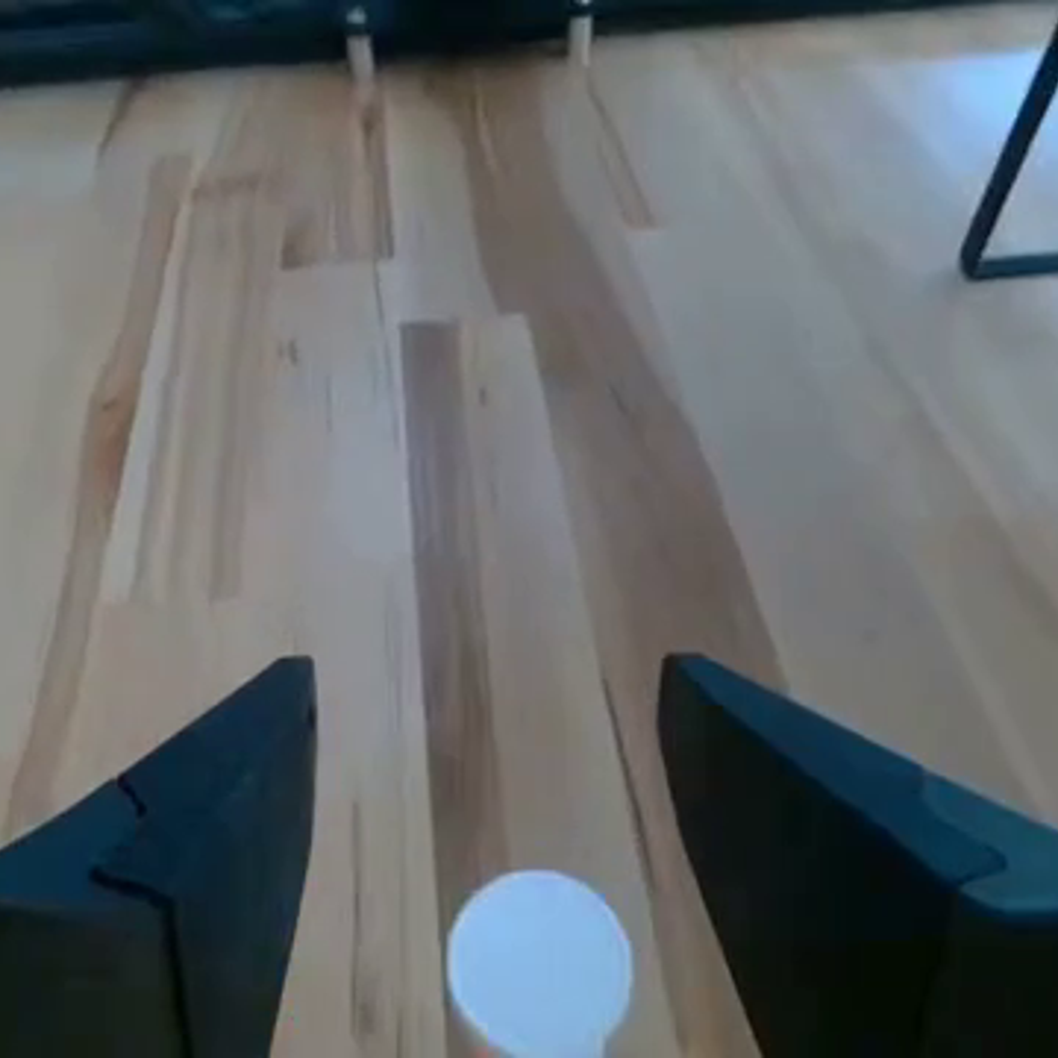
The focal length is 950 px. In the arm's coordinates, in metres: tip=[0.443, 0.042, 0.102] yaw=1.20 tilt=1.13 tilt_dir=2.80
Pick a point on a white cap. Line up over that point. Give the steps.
White cap: at (542, 959)
Spot straight below the gripper: (504, 859)
Offset right in the picture ~ 0.004 m
Offset up in the picture ~ -0.013 m
Picture right, in the arm's axes = (cos(yaw), sin(yaw)) = (cos(1.20), sin(1.20)) = (0.362, 0.932)
Picture up, in the arm's axes = (-sin(yaw), cos(yaw)) = (-0.932, 0.362)
Move = offset right * picture right + offset up * picture up = 0.004 * (0.362, 0.932) + (-0.013) * (-0.932, 0.362) = (0.014, -0.001) m
Goal = tip + move = (0.443, 0.042) + (0.014, -0.001) = (0.457, 0.041) m
Distance to move = sqrt(0.014**2 + (-0.001)**2) = 0.014 m
Lined up to begin with (within 0.02 m)? 0.014 < 0.02, so yes
